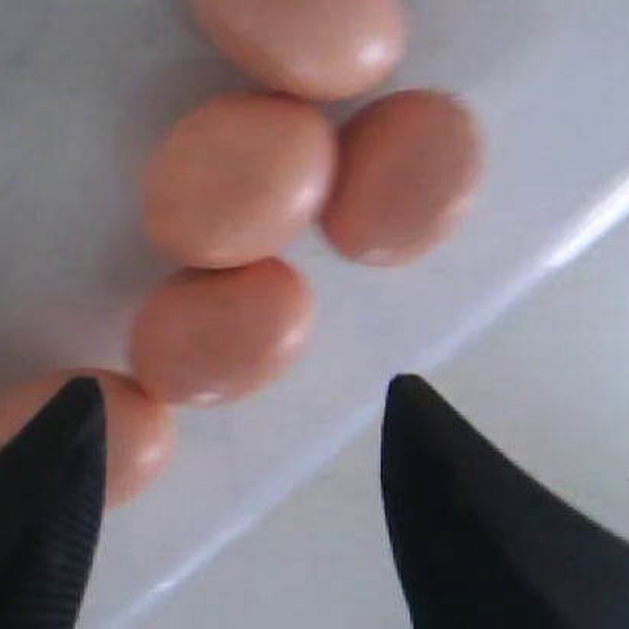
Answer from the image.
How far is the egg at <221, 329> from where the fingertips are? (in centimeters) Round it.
roughly 8 centimetres
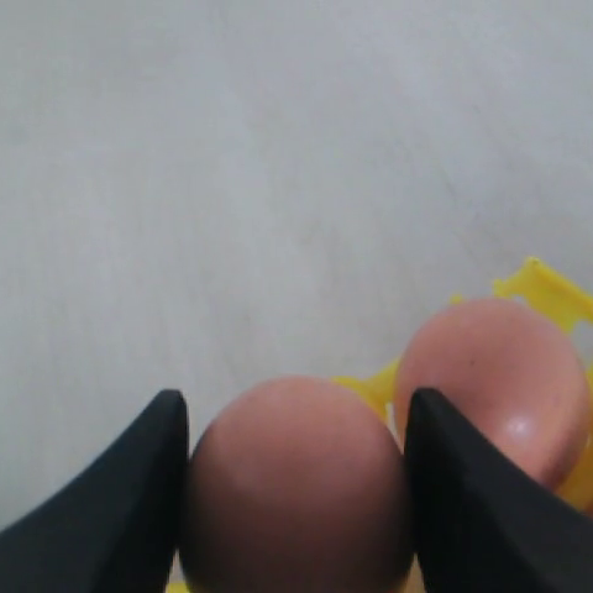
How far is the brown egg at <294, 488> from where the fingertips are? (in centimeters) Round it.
roughly 3 centimetres
